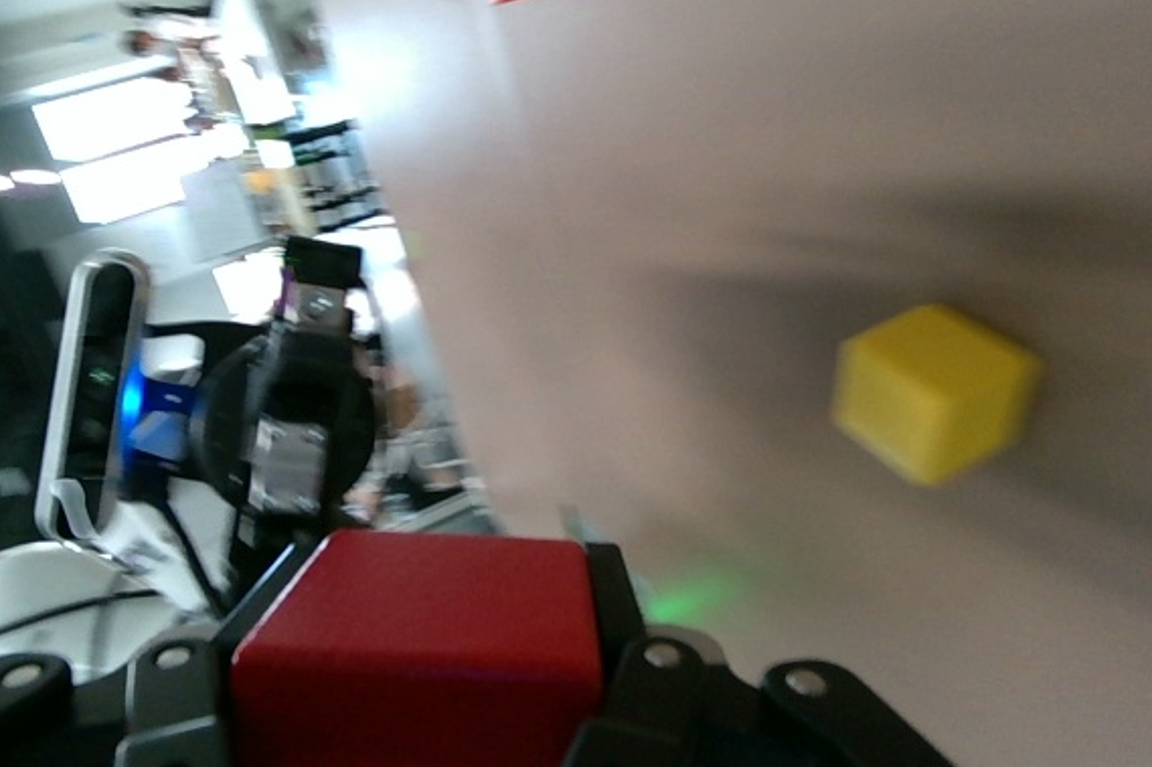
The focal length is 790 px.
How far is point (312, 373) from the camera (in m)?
0.32
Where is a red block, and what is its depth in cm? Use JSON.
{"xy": [414, 654], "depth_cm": 10.9}
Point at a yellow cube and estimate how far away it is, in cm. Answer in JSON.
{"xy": [934, 393], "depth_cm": 30.0}
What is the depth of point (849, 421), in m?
0.35
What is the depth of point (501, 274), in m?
0.91
